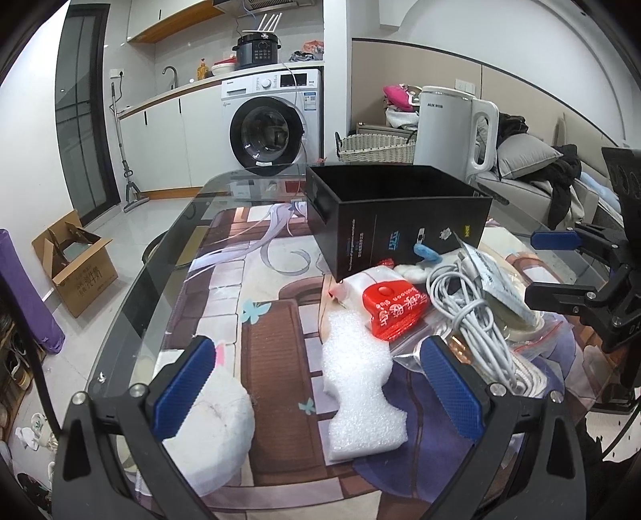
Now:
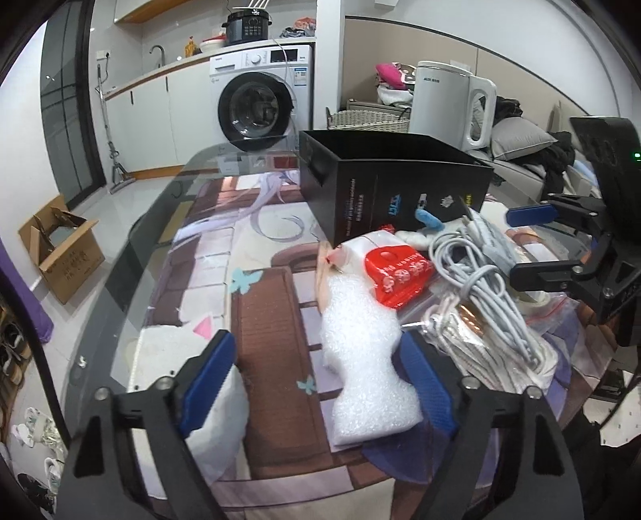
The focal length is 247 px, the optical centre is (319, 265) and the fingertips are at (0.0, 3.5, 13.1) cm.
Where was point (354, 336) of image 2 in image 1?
[349, 366]
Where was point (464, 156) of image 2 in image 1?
[464, 187]
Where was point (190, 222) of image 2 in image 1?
[204, 252]
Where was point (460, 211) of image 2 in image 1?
[457, 244]
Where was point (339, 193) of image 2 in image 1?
[340, 233]
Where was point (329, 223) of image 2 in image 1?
[332, 259]
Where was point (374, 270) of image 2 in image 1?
[371, 305]
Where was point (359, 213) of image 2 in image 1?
[360, 249]
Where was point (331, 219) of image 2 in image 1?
[334, 255]
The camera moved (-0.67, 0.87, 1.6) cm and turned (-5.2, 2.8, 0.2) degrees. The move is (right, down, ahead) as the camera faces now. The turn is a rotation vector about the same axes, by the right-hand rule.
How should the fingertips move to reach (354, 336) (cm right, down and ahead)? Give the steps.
Match in image 1: (349, 366)
Lens distortion: too large to triangulate
Estimated depth ≈ 11.2 cm
Right of the camera = (x - centre x) × depth / focal length = (354 - 319) × 11.2 / 247 = 1.6 cm
Down from the camera = (y - centre y) × depth / focal length = (336 - 265) × 11.2 / 247 = 3.2 cm
Offset = (right, down, depth) - fingertips = (1.6, 3.2, 11.2) - (0.0, 3.5, 13.1) = (1.6, -0.3, -1.9) cm
Between the fingers? yes
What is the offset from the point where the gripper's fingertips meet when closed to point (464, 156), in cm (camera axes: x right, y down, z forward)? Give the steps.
Match in image 1: (464, 187)
Lens distortion: too large to triangulate
Estimated depth ≈ 22.2 cm
Right of the camera ≈ 16.3 cm
Down from the camera ≈ -12.4 cm
Offset = (right, down, depth) - fingertips = (16.3, -12.4, 22.2) - (0.0, 3.5, 13.1) = (16.3, -15.9, 9.1) cm
Between the fingers? no
